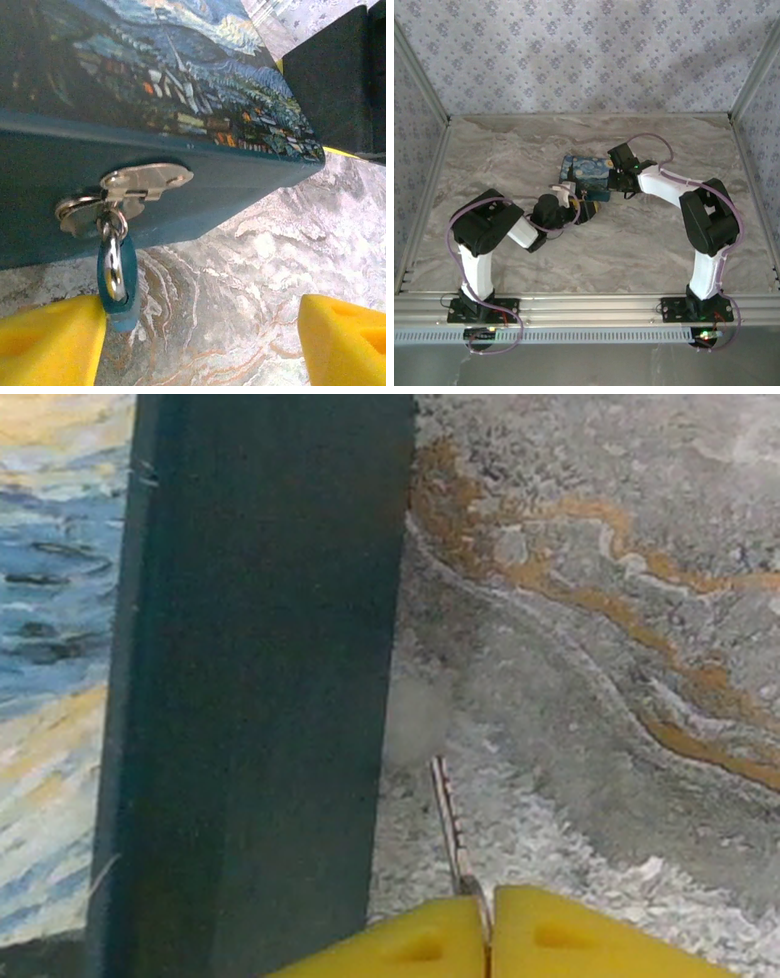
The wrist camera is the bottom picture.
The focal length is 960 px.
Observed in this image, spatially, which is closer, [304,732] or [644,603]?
[304,732]

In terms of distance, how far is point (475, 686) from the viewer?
0.14m

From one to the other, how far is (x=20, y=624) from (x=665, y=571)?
0.290ft

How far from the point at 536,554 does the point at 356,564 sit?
0.03 m

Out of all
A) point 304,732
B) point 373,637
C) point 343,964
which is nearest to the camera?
point 343,964

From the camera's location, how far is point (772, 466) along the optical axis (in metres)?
0.12

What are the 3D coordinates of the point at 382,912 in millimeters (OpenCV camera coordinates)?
(-1, 32, 142)

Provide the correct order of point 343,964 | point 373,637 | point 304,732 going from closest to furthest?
point 343,964 → point 304,732 → point 373,637

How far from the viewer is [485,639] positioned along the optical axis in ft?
0.44

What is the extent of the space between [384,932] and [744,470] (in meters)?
0.08

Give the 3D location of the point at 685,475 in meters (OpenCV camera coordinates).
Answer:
(0.041, -0.029, 0.126)

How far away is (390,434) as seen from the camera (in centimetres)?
12.1

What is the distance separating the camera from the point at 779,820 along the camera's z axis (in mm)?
127

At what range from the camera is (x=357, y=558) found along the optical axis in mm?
114

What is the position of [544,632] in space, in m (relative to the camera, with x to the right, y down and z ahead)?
(0.022, -0.008, 0.133)

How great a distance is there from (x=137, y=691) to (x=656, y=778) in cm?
8.4

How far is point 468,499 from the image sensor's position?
0.13 m

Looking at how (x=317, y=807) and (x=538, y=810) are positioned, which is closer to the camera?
(x=317, y=807)

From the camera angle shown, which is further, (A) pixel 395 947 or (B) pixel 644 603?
(B) pixel 644 603

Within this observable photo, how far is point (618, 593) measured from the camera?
0.13 m

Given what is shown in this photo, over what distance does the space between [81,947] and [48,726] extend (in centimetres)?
1.5

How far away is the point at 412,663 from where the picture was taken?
0.453ft
